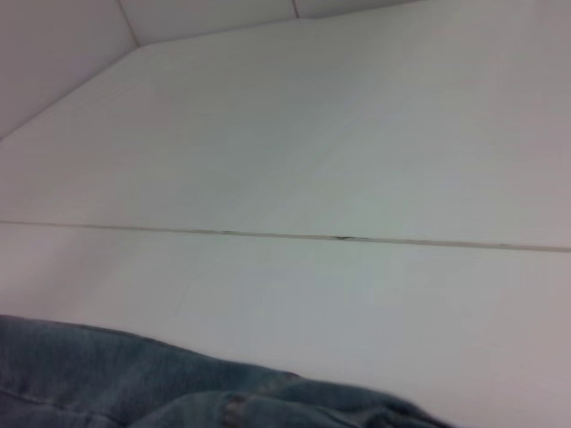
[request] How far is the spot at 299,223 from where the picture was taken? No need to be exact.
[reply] Roughly 46 cm.
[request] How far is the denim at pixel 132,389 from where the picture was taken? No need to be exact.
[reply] Roughly 35 cm.
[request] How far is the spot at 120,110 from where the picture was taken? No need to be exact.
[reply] Roughly 87 cm.
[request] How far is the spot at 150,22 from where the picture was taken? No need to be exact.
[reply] Roughly 108 cm.
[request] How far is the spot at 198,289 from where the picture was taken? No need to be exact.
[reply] Roughly 42 cm.
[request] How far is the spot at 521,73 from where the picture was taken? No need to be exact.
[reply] Roughly 55 cm.
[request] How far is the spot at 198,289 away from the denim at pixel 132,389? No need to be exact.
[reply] Roughly 10 cm.
